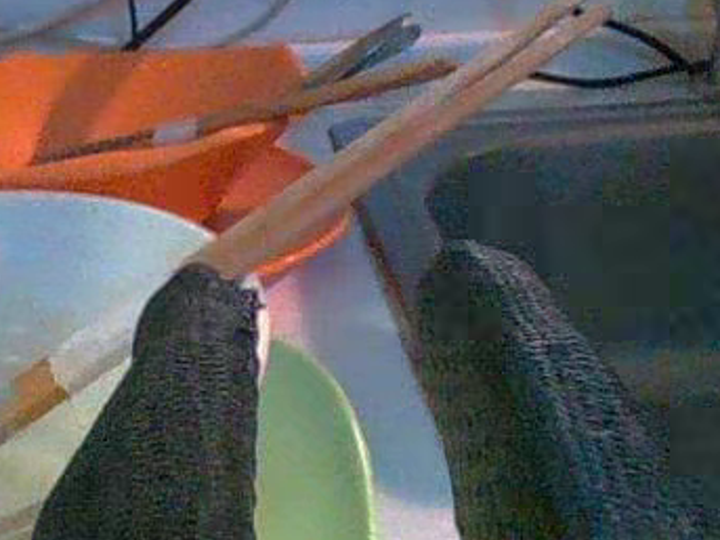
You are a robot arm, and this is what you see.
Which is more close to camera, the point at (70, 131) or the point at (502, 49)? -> The point at (502, 49)
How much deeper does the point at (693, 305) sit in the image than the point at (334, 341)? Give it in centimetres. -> 25.8 centimeters
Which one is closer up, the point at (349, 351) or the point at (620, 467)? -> The point at (620, 467)
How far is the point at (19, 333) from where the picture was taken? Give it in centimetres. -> 20.1 centimeters
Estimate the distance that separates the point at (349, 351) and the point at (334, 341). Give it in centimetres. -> 0.8 centimeters
